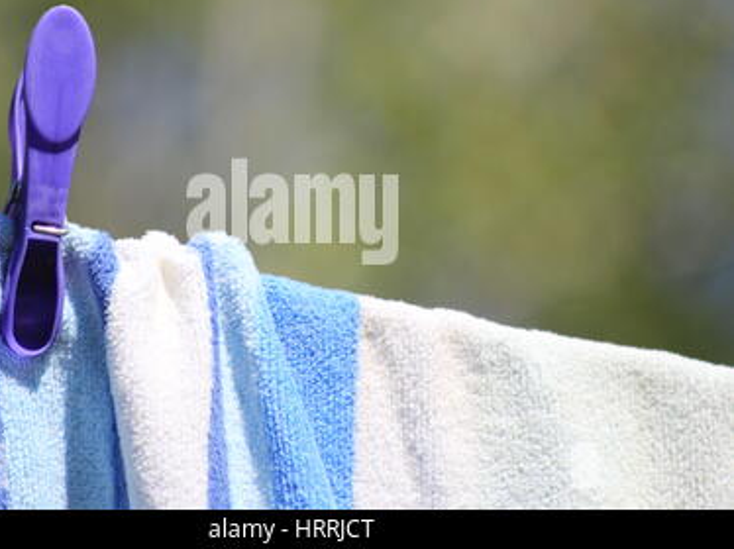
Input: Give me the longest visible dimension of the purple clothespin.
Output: 7.9 centimeters
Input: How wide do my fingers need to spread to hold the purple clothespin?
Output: 1.2 centimeters
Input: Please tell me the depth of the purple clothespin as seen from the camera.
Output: 42.5 centimeters
